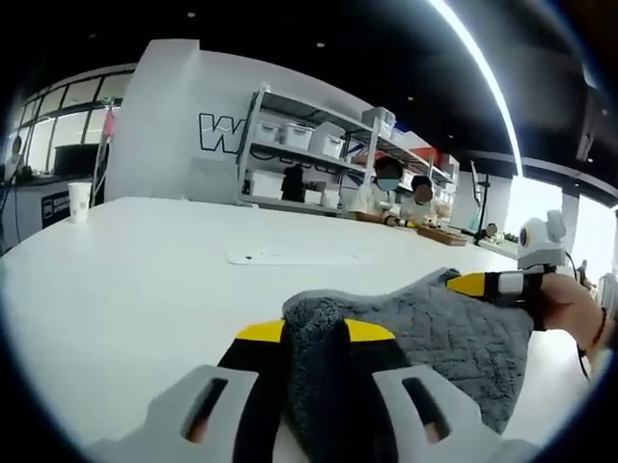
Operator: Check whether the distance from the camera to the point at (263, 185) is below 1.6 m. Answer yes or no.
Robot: no
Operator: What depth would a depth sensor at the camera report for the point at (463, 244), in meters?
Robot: roughly 1.05 m
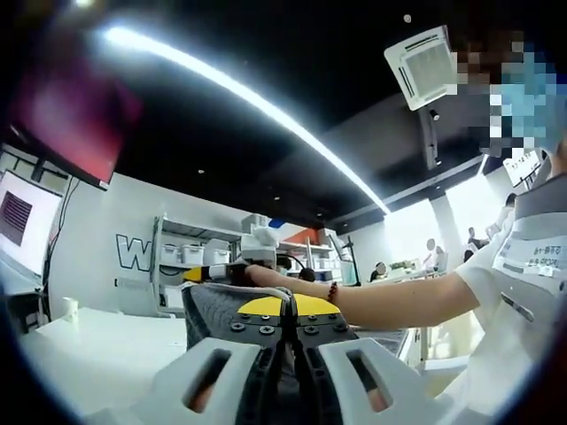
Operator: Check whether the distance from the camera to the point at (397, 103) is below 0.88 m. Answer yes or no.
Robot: no
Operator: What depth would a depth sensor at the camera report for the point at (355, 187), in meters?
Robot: roughly 3.98 m
